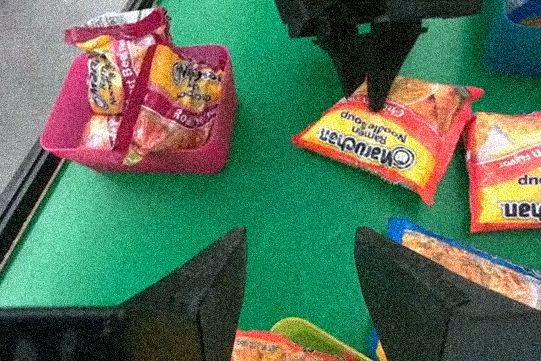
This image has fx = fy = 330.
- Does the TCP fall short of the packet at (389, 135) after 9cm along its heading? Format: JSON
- {"result": true}
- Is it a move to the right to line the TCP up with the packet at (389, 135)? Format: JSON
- {"result": true}
